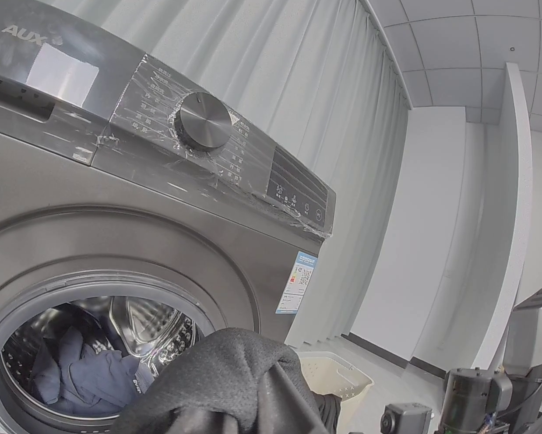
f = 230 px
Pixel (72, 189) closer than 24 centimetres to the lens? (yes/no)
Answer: yes
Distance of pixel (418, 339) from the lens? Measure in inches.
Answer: About 74.2 inches.
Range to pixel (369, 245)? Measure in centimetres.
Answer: The depth is 212.8 centimetres.
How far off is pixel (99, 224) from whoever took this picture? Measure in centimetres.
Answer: Pixel (99, 224) sits about 17.3 centimetres away.
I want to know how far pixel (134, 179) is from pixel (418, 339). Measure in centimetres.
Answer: 264.5 centimetres
